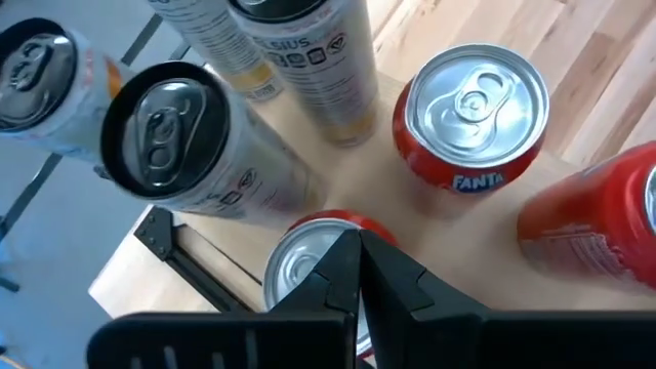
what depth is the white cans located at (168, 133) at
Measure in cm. 12 centimeters
